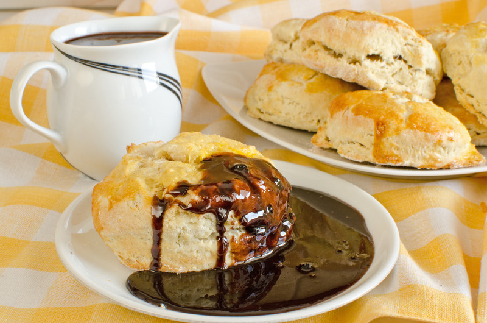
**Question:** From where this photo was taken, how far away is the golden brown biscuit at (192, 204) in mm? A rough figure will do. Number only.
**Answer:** 325

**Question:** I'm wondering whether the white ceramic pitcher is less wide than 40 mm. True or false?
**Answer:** false

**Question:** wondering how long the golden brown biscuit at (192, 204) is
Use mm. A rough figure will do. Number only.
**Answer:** 87

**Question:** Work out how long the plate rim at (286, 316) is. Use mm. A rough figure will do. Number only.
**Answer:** 145

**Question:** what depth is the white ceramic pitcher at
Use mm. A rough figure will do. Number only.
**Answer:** 411

